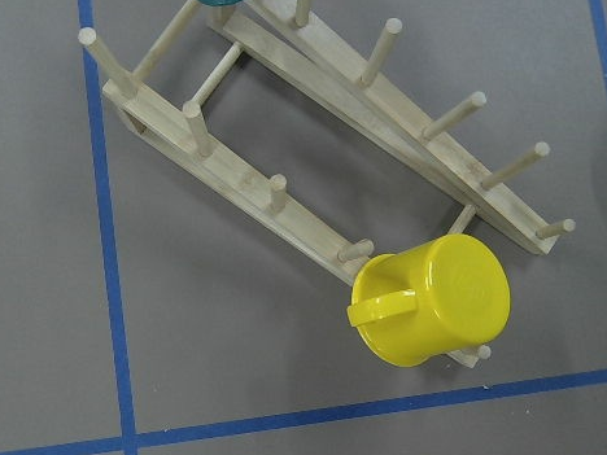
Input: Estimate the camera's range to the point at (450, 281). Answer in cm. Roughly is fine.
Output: 35
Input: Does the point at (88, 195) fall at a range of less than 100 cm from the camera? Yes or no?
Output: Yes.
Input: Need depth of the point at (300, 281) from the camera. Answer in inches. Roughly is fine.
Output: 18
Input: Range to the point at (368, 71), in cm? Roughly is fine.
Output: 39
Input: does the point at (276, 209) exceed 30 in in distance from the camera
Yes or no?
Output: No.
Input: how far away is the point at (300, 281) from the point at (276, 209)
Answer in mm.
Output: 82
